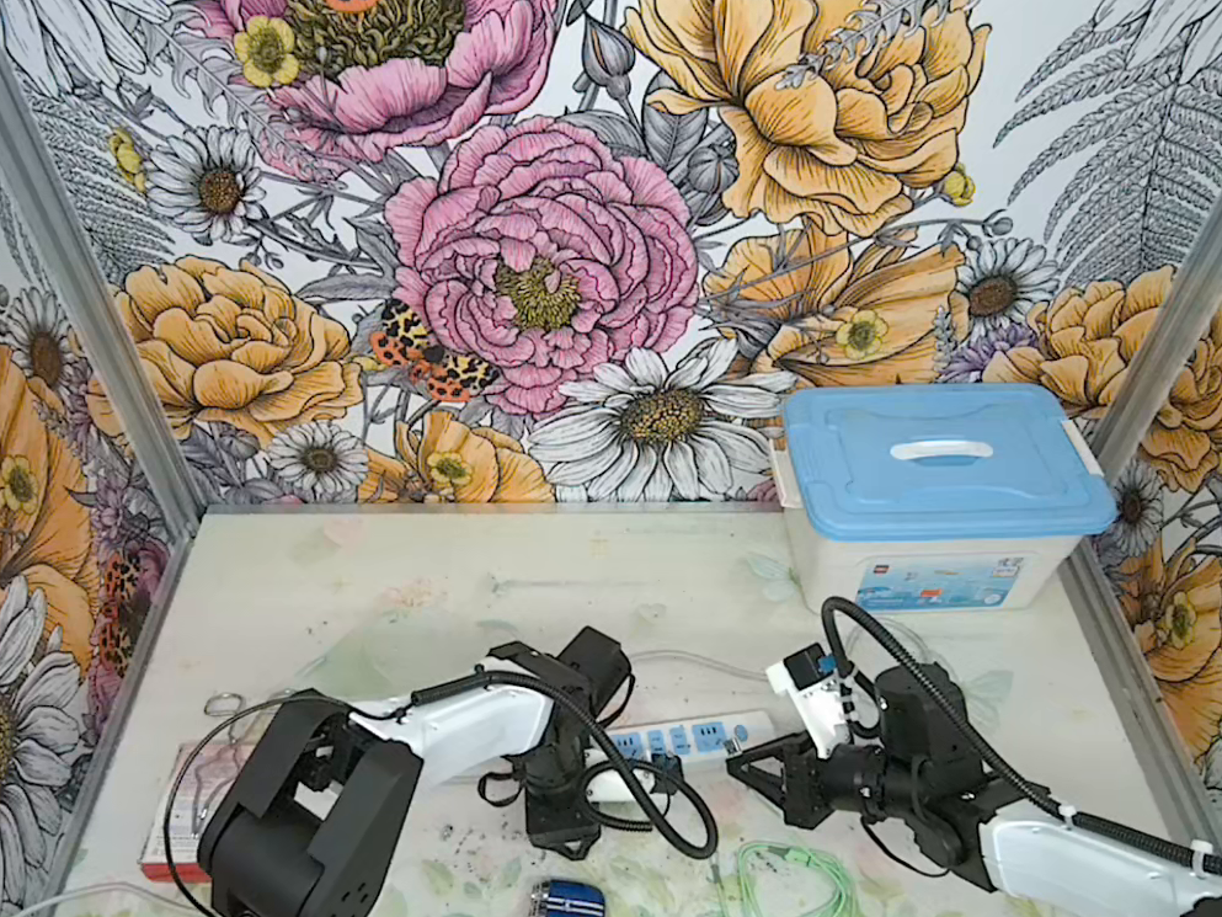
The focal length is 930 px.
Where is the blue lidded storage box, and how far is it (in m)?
(895, 497), 1.016 m
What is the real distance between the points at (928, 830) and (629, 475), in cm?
68.1
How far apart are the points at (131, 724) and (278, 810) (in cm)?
60.3
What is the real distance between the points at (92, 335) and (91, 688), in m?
0.39
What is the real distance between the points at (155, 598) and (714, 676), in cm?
71.9
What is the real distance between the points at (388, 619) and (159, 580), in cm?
34.0
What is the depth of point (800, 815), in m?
0.78
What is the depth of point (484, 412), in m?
1.17
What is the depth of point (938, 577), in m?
1.06
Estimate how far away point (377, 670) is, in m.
1.08
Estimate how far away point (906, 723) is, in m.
0.73
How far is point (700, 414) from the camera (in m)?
1.18
